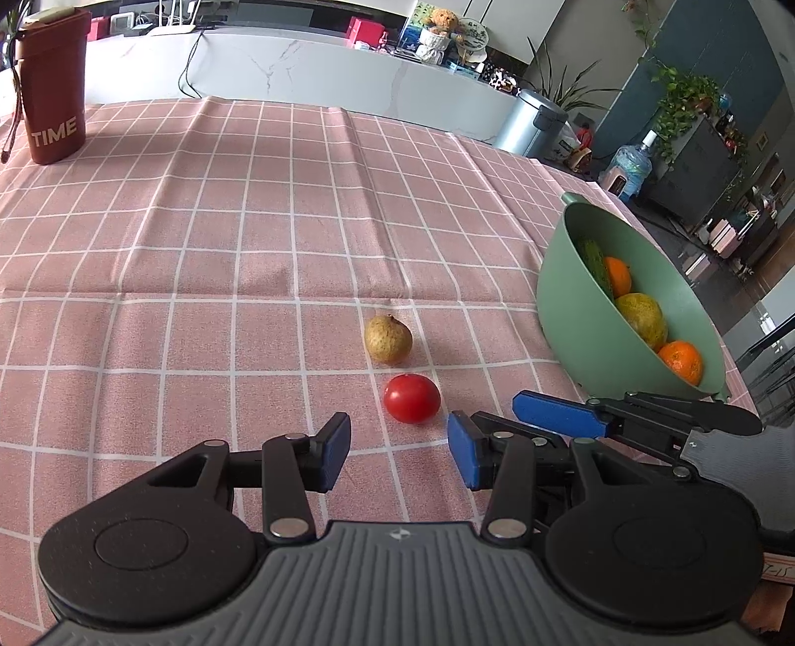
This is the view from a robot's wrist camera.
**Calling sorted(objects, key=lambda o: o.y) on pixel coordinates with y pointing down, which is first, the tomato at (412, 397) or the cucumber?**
the cucumber

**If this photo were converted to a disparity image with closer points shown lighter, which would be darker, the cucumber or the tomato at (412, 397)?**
the cucumber

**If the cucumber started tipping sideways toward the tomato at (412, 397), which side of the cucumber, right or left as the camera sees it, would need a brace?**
left

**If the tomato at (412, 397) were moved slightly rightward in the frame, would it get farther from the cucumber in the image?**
no

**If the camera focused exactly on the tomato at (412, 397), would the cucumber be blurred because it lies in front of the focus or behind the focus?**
behind the focus

